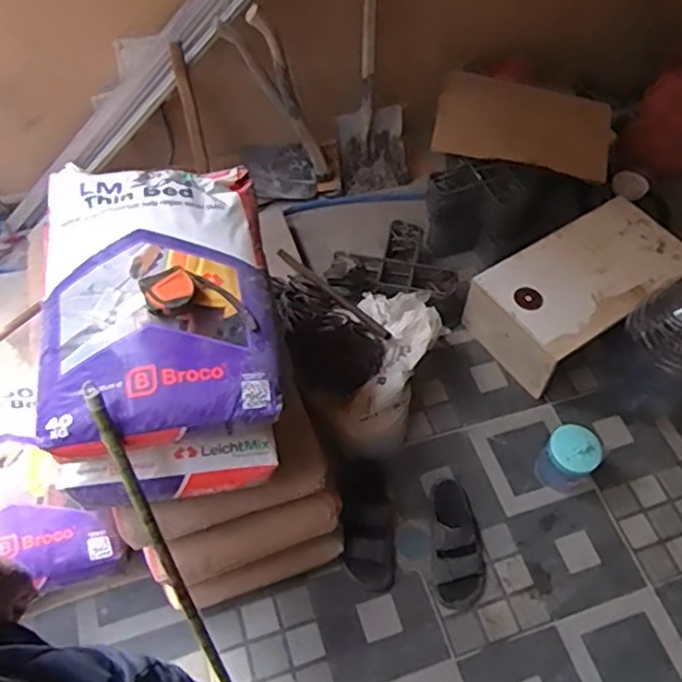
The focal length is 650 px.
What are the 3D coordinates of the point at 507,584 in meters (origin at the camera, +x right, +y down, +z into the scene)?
(0.402, 0.589, 1.558)

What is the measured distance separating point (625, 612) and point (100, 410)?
1325mm

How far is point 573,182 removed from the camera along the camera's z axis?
2110mm

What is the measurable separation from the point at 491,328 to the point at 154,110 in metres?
1.181

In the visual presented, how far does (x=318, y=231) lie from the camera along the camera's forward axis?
2.224 meters

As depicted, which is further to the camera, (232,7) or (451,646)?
(232,7)

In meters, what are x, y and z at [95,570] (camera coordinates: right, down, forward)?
(-0.482, 0.452, 1.276)

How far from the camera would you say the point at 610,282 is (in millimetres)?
1862

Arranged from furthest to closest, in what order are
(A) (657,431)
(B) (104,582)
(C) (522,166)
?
(C) (522,166), (A) (657,431), (B) (104,582)

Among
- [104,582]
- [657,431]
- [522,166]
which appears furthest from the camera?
[522,166]

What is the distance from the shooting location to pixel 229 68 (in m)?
1.939

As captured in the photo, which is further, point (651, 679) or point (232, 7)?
point (232, 7)

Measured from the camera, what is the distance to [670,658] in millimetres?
1477

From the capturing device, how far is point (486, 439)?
1793 mm

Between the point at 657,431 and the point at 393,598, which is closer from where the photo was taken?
the point at 393,598

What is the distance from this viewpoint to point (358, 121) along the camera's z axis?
229.4 centimetres

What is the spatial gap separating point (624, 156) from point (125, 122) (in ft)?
5.815

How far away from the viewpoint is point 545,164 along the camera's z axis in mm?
2059

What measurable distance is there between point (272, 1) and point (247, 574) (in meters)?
1.540

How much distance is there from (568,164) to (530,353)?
0.673 metres

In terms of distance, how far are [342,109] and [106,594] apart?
1.656 meters

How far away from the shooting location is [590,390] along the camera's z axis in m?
1.882

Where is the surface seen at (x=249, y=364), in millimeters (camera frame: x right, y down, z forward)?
(-130, 33, 929)
